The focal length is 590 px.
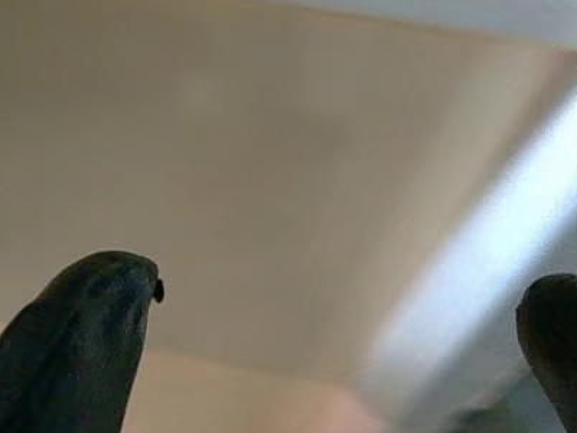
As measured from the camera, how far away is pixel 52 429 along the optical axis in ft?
0.217

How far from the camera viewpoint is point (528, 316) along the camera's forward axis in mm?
99

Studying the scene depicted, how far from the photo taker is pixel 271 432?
0.787m

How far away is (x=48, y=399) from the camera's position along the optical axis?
64mm

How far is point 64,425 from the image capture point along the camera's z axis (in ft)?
0.225

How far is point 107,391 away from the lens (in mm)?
80

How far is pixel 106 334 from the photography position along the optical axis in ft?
0.253

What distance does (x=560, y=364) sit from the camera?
89mm
